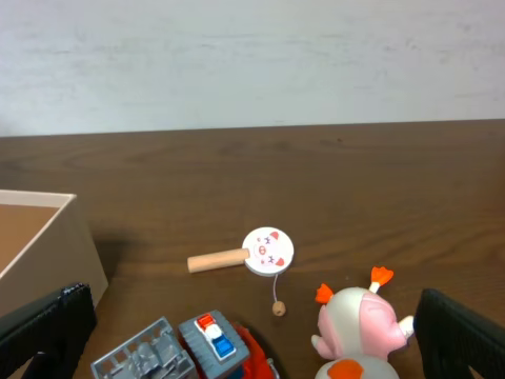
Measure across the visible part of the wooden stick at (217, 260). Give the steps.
Real size ≈ 5.7 cm
Opposite edges: (188, 265), (249, 255)
Size in the image = √((249 − 188)² + (265 − 255)²) = 62 px
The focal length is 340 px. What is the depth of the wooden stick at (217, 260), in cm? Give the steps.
Depth = focal length × real size / size in the image = 340 × 5.7 / 62 = 31.3 cm
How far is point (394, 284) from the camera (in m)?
0.311
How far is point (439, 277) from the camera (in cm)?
31.8
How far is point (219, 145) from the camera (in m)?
0.558
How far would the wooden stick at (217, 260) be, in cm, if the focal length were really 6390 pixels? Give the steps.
Depth = focal length × real size / size in the image = 6390 × 5.7 / 62 = 587.5 cm
